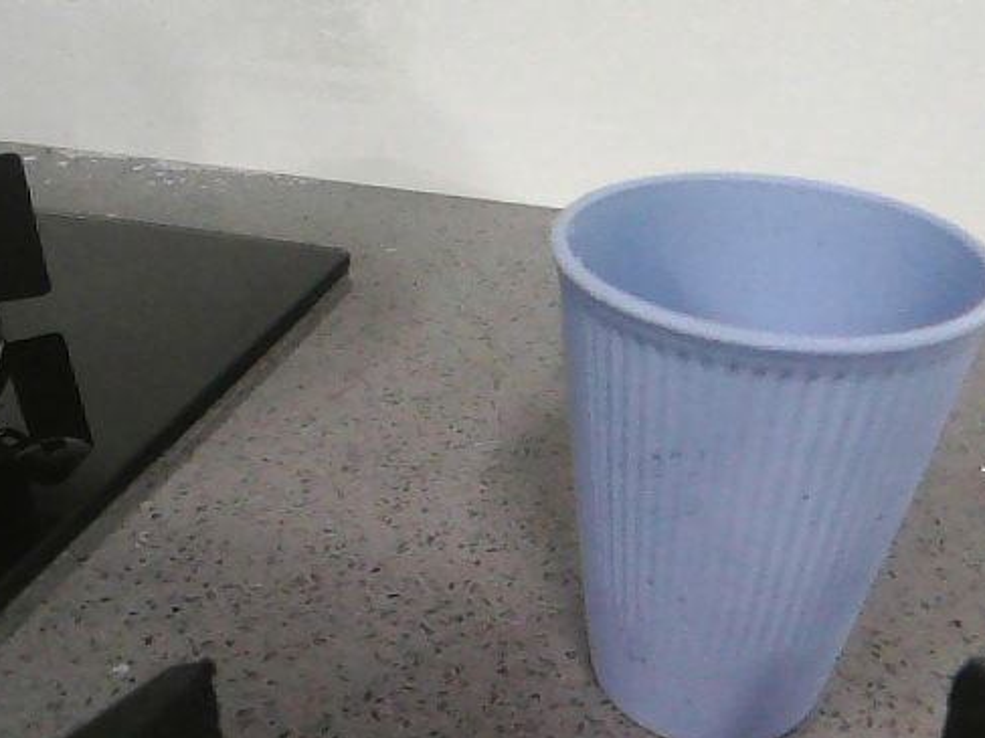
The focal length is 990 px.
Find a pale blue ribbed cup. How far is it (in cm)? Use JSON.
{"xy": [745, 435], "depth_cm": 16.2}
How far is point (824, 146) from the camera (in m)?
0.462
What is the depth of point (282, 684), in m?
0.228
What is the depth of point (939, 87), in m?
0.441
